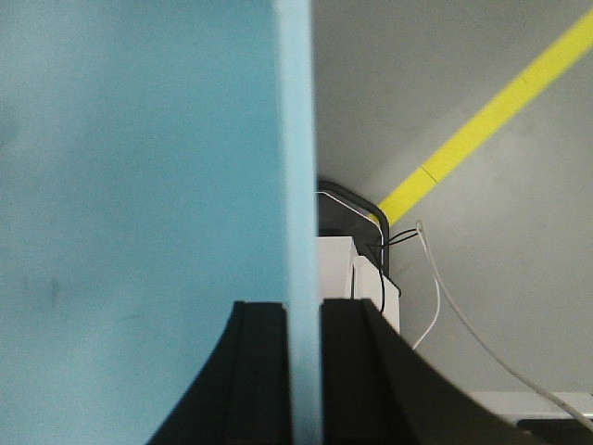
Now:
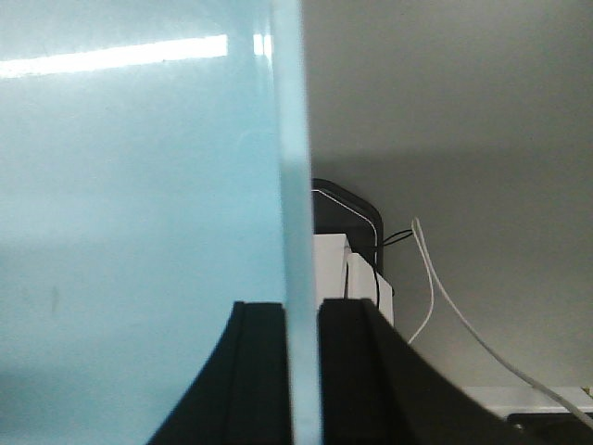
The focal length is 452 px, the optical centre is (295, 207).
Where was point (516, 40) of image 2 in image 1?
[523, 42]
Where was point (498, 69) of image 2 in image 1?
[505, 71]
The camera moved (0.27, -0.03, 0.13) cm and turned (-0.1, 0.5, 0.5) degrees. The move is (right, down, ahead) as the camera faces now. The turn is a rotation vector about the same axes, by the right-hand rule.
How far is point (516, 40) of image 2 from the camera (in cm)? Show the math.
Same point in image 1: (523, 42)
Lens distortion: small
Corrected for the turn = (523, 42) rotated by (0.1, -0.5, -0.5) degrees = (517, 40)
Disparity in x = 517 - 516 = 1 px, too small to triangulate
Estimated depth: about 94.2 cm
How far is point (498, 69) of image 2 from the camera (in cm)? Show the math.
Same point in image 1: (505, 71)
Lens distortion: small
Corrected for the turn = (505, 71) rotated by (0.1, -0.5, -0.5) degrees = (499, 69)
Disparity in x = 499 - 498 = 1 px, too small to triangulate
Estimated depth: about 96.2 cm
